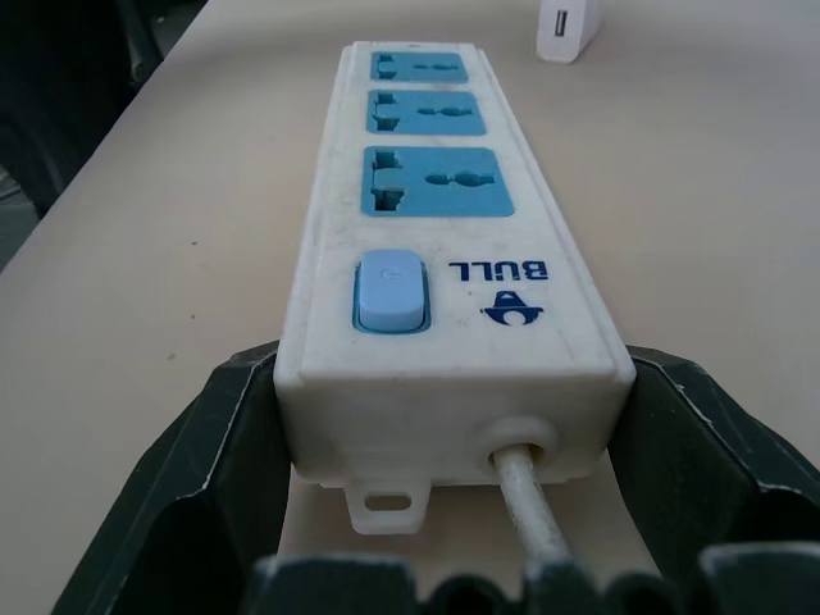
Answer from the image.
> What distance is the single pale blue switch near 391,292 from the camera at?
82 millimetres
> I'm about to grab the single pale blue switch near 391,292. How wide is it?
12 millimetres
